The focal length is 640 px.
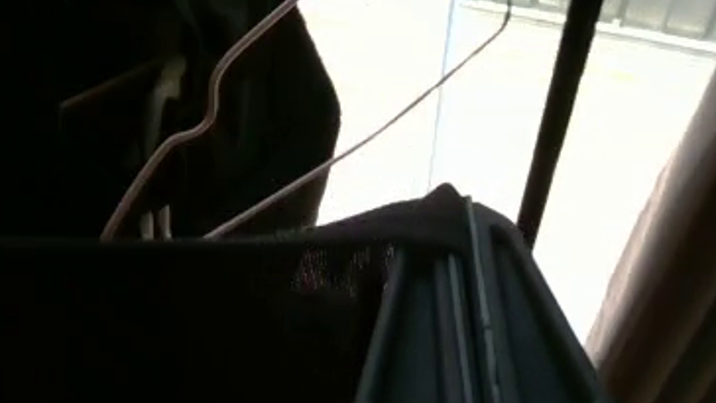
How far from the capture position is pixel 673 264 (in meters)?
0.837

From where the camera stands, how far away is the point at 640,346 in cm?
94.0

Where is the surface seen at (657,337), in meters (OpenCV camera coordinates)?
(0.451, 0.203, 0.912)

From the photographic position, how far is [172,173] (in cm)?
54.1

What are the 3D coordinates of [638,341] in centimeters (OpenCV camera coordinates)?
(43.1, 21.4, 93.4)

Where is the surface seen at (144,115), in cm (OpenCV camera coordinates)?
(-16.5, -6.7, 51.9)

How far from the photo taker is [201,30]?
552 mm

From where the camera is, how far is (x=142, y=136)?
1.712 feet

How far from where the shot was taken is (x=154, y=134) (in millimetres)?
516

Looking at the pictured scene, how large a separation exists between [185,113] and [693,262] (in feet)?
2.219

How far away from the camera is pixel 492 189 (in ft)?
3.945

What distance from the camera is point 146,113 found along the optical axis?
51.9 cm

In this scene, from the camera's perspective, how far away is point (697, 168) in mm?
751
